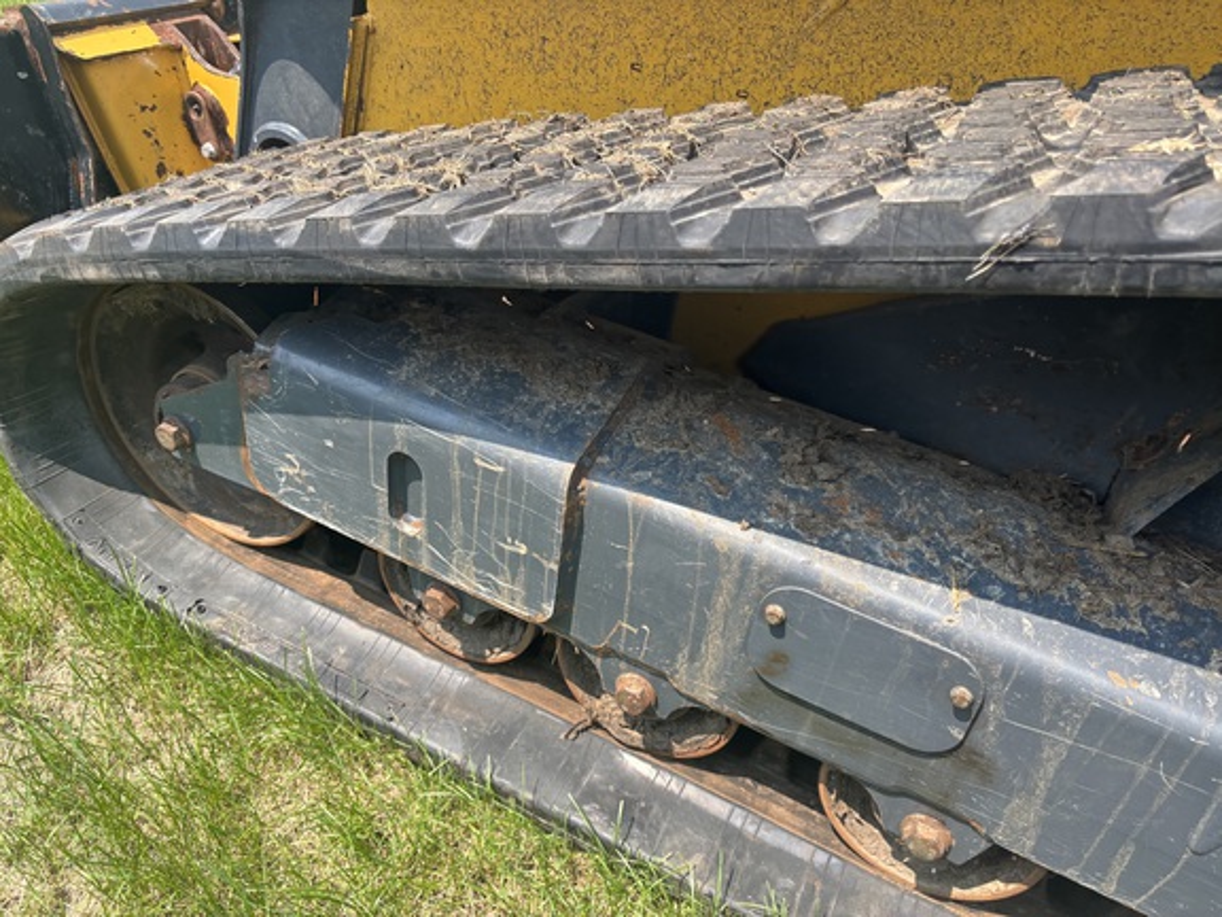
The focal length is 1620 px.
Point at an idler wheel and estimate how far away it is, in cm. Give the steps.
Position in the image: (155, 370)
Edge pixels: (119, 289), (240, 542)
Span in pixels = √((240 − 119)² + (542 − 289)²) = 280 px
Actual span ≈ 35.2 cm
Distance = focal length × actual span / span in pixels = 1620 × 35.2 / 280 = 203.7 cm
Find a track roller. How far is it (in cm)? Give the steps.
Position in the image: (921, 843)
Edge pixels: (819, 797), (1025, 890)
Span in pixels = √((1025 − 819)² + (890 − 797)²) = 226 px
Actual span ≈ 22.5 cm
Distance = focal length × actual span / span in pixels = 1620 × 22.5 / 226 = 161.3 cm
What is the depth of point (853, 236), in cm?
126.8
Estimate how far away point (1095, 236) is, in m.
1.21
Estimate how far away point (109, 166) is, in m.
2.08
